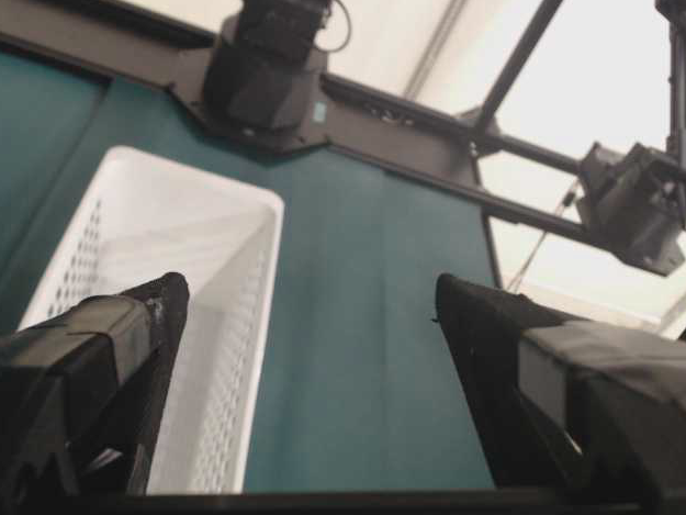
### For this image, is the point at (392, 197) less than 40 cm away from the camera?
No.

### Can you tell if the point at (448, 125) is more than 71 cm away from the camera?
Yes.

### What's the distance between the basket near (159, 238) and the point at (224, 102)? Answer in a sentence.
The distance of the basket near (159, 238) from the point at (224, 102) is about 23.5 cm.

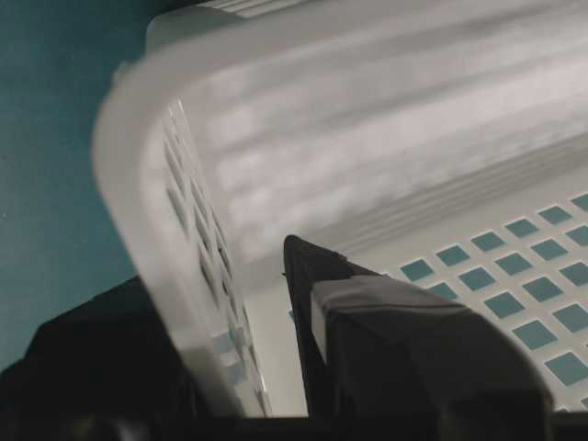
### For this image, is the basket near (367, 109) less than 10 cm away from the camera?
No.

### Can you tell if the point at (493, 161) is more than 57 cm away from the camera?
No.

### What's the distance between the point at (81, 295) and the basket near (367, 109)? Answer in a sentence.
The distance of the point at (81, 295) from the basket near (367, 109) is about 12.3 cm.

